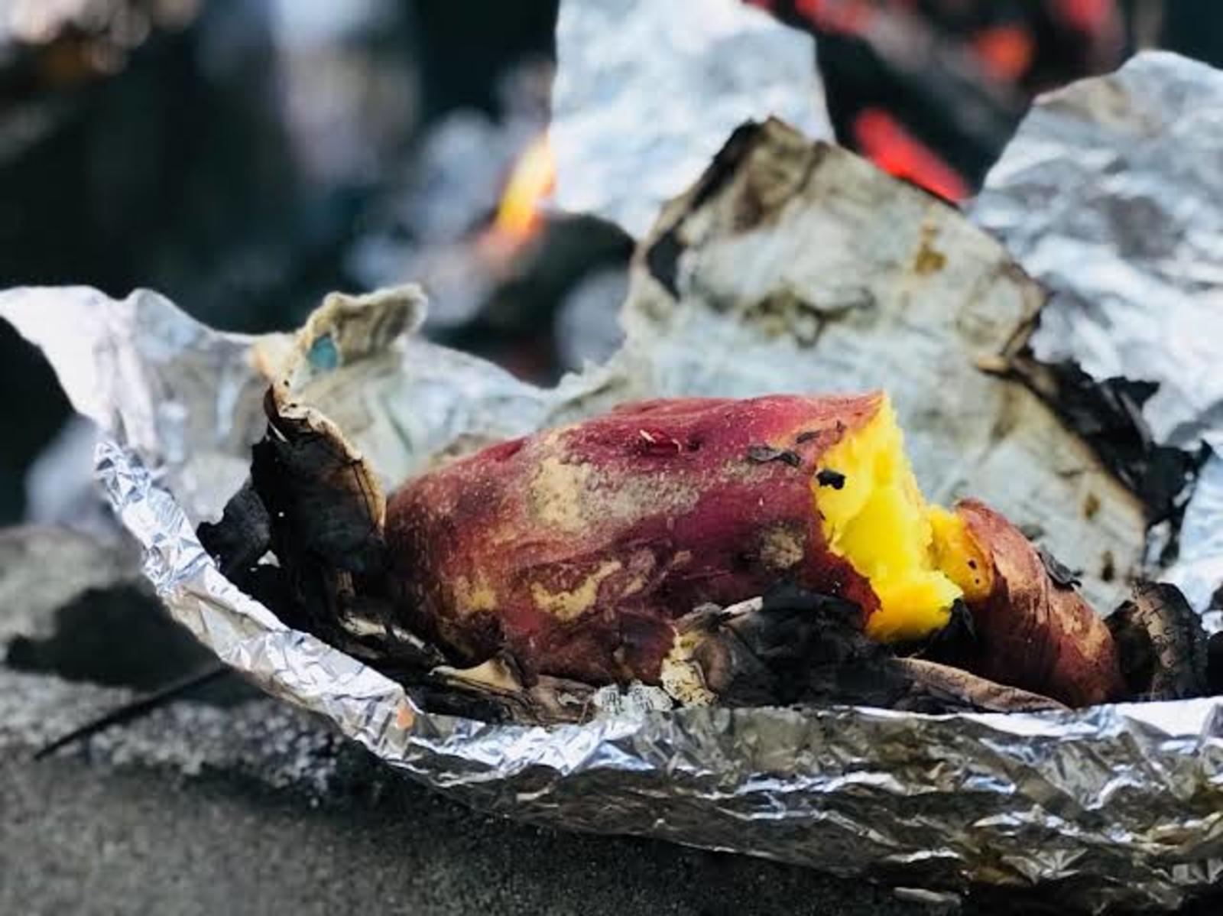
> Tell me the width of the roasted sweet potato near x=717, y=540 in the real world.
~6.3 centimetres
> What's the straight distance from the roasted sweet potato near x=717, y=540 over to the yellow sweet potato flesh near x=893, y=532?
~3.7 centimetres
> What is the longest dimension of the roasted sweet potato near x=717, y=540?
~14.8 centimetres
